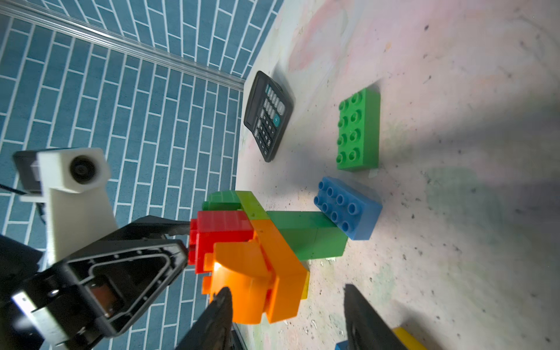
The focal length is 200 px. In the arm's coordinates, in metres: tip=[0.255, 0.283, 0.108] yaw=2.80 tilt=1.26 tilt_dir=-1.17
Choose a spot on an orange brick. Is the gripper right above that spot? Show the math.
Orange brick: pixel (257, 273)
Where the gripper would land: (412, 282)
Gap right in the picture ≈ -0.013 m
Gap up in the picture ≈ 0.008 m
Picture right, in the arm's axes = (cos(yaw), sin(yaw)) = (cos(2.80), sin(2.80)) = (-0.942, 0.335)
Picture up, in the arm's axes = (-sin(yaw), cos(yaw)) = (-0.335, -0.942)
Move = gap right × picture right + gap up × picture up = -0.013 × (-0.942, 0.335) + 0.008 × (-0.335, -0.942) = (0.010, -0.012) m
Target = tip + move = (0.255, 0.283) + (0.010, -0.012) = (0.265, 0.271) m
Distance to move = √(0.010² + (-0.012)²) = 0.016 m
Lined up (within 0.02 m)? 0.016 < 0.02, so yes
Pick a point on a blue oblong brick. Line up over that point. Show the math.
Blue oblong brick: pixel (348, 208)
Where the gripper would land: (412, 282)
Gap right in the picture ≈ -0.028 m
Gap up in the picture ≈ 0.049 m
Picture right, in the arm's axes = (cos(yaw), sin(yaw)) = (cos(2.80), sin(2.80)) = (-0.942, 0.335)
Picture up, in the arm's axes = (-sin(yaw), cos(yaw)) = (-0.335, -0.942)
Move = gap right × picture right + gap up × picture up = -0.028 × (-0.942, 0.335) + 0.049 × (-0.335, -0.942) = (0.010, -0.056) m
Target = tip + move = (0.255, 0.283) + (0.010, -0.056) = (0.265, 0.227) m
Distance to move = √(0.010² + (-0.056)²) = 0.057 m
Lined up already (within 0.02 m)? 0.057 ≥ 0.02, so no
